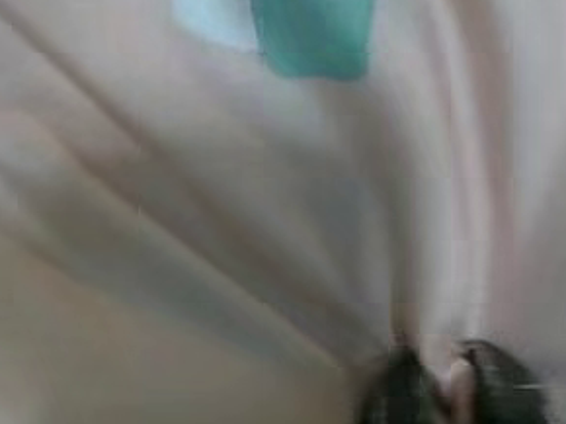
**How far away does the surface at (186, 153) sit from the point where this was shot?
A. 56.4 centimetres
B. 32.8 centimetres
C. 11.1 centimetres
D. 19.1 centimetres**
C. 11.1 centimetres

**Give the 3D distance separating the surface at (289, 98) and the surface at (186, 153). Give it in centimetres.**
1.6 centimetres.

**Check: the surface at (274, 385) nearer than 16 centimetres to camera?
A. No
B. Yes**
B. Yes

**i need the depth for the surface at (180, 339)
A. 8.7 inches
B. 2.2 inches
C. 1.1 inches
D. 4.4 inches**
D. 4.4 inches

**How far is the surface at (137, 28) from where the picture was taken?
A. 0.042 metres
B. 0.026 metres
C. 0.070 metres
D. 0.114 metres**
D. 0.114 metres

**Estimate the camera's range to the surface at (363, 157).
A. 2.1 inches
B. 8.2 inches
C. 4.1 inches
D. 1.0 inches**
C. 4.1 inches

